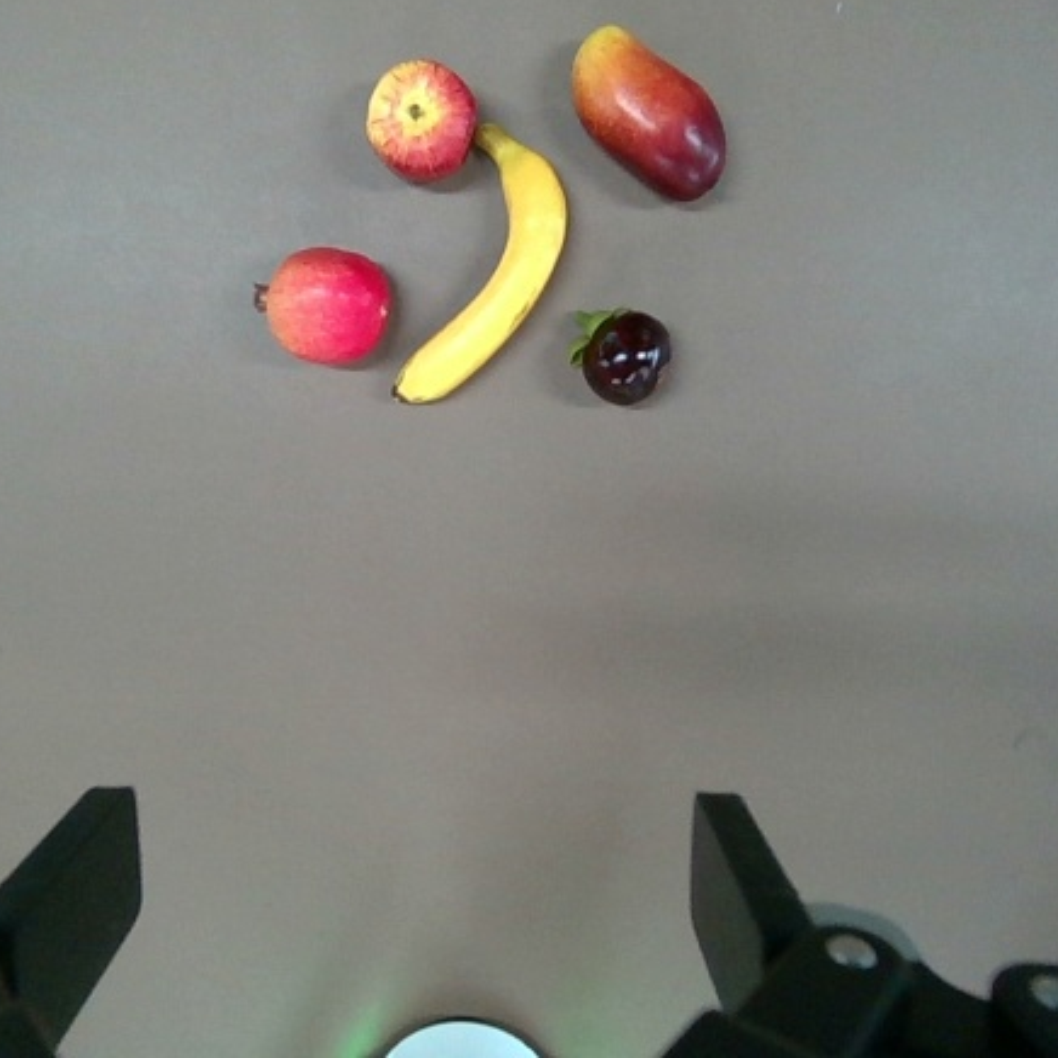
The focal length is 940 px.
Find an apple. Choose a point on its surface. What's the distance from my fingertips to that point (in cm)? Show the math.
Where the fingertips would meet: pixel (414, 841), depth ≈ 16.4 cm
Apple: pixel (421, 105), depth ≈ 57.0 cm
Ahead = object depth - fingertip depth = 57.0 - 16.4 = 40.6 cm
Right of the fingertips ≈ -2.2 cm
Down from the fingertips ≈ -29.4 cm
Straight-line distance = √(ahead² + right² + down²) = √(40.6² + (-2.2)² + (-29.4)²) = 50.2 cm
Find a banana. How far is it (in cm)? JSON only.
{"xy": [457, 353], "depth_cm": 61.6}
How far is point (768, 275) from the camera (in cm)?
63.9
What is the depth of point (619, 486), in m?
0.664
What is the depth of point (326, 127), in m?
0.635
